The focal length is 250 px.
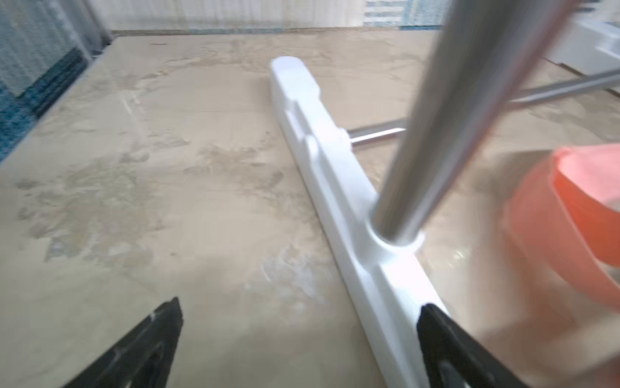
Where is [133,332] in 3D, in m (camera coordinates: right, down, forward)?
(-0.059, 0.043, 0.083)

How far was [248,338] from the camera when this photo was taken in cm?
14.0

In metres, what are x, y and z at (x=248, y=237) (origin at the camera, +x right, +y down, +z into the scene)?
(-0.044, 0.028, 0.173)

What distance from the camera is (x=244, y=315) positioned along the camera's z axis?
14.6 centimetres

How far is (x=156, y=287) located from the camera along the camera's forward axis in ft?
0.500

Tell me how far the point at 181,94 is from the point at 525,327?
13.39 inches

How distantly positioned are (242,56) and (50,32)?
10.03 inches

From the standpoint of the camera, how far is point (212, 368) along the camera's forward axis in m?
0.132

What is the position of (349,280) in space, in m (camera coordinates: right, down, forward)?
(0.022, 0.046, 0.146)

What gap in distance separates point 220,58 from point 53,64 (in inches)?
9.14

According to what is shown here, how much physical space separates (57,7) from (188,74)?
207 millimetres

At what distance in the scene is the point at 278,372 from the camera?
5.20 inches

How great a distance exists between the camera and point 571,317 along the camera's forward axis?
0.508 ft

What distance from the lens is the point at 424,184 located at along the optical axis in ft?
0.258

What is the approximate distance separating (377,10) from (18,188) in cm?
48.2

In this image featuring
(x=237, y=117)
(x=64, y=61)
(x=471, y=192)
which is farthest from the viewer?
(x=64, y=61)

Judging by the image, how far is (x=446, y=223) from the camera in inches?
7.31

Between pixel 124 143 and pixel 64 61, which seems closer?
pixel 124 143

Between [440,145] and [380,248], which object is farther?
[380,248]

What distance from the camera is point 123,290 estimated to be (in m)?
0.151

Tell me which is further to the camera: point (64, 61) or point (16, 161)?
point (64, 61)

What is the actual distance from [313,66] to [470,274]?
0.872 ft

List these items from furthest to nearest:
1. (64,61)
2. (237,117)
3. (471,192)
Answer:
(64,61) → (237,117) → (471,192)
